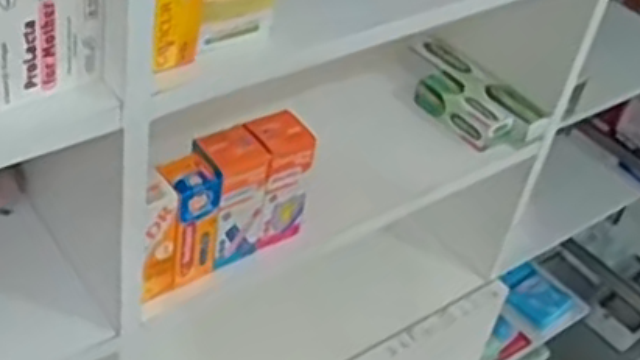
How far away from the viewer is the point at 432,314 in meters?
1.007

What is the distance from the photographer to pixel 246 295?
903mm

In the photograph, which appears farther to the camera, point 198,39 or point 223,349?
point 223,349

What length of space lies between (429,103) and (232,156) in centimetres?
32.3

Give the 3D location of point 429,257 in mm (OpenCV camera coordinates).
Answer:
(122, 87, 1017)

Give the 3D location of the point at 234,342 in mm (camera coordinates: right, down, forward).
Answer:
(-88, 165, 906)

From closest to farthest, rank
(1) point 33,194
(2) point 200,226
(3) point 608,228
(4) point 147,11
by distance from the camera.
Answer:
(4) point 147,11
(2) point 200,226
(1) point 33,194
(3) point 608,228

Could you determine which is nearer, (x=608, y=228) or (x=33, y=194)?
(x=33, y=194)

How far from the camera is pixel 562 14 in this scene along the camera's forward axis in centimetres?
87.1

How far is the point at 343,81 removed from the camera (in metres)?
0.960

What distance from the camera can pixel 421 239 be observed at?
3.561 ft

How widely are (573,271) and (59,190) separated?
1.250 meters

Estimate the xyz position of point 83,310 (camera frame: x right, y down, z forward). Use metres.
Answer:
(-0.183, 0.101, 0.671)

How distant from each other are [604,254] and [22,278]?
152.0 cm

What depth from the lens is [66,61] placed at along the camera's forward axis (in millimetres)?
511

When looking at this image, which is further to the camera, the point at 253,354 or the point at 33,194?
the point at 253,354

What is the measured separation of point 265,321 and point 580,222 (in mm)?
847

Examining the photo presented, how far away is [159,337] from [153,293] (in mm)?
208

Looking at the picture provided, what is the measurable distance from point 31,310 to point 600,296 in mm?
1325

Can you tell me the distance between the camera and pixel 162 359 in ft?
2.915

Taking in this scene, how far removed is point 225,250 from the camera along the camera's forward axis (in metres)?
0.719

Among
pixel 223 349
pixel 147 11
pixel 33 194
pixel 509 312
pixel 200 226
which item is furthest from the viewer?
pixel 509 312

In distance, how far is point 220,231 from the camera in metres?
0.699
